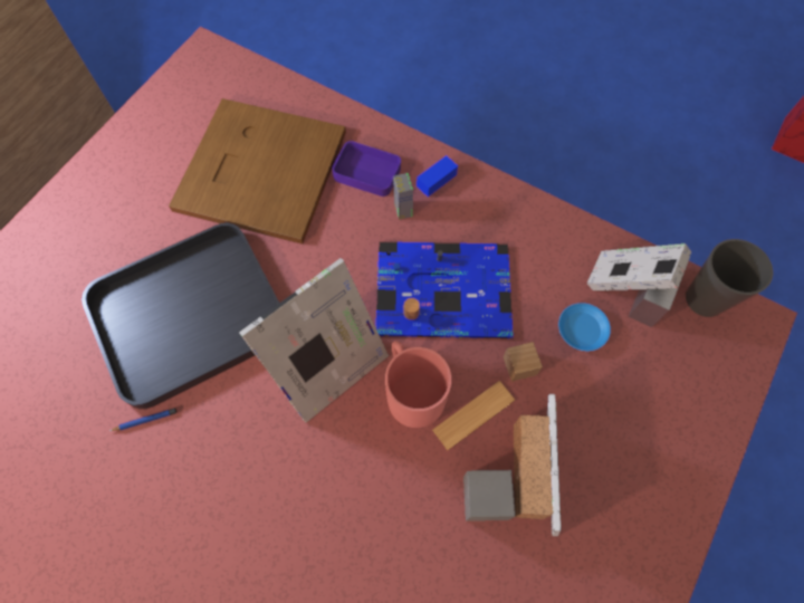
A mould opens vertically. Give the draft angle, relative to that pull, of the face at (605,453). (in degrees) 90 deg
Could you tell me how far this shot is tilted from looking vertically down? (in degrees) 24 deg
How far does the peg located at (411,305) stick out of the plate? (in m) 0.029m
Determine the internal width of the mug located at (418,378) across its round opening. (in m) 0.076m
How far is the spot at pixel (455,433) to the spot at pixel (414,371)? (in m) 0.100m
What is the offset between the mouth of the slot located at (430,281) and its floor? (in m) 0.005m
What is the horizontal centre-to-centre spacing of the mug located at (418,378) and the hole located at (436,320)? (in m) 0.117m
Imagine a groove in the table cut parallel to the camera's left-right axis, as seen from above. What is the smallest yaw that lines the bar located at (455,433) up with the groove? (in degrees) 36 deg
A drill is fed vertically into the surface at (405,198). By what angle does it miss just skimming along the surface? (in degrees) 0 deg
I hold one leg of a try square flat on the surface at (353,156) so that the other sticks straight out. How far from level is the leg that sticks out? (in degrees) 88 deg
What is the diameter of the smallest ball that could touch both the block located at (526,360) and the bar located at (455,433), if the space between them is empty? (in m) 0.014m
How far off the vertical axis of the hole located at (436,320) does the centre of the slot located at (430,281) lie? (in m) 0.062m
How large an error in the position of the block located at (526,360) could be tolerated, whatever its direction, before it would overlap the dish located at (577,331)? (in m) 0.049m
